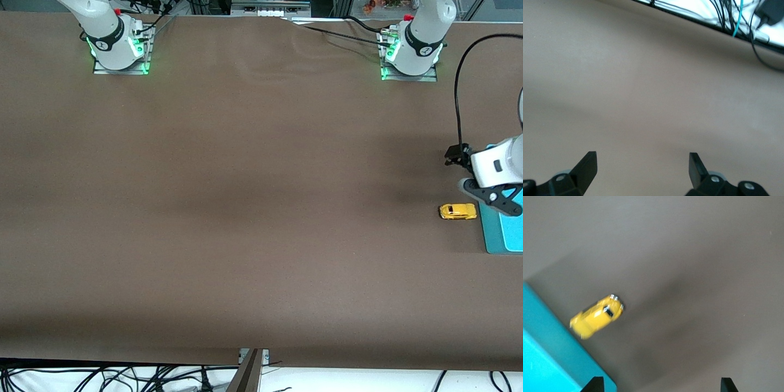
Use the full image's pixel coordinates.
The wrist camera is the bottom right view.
Would you say the car seen at <596, 315> is left or right of the gripper? Reply in plain English. left
The car seen at <596, 315> — depth? Reply in plain English. Approximately 36.9 centimeters.
by how far is the car seen at <596, 315> above or below the gripper axis in the wrist cam image
Reply in plain English. Around 2.8 centimeters up, I think.
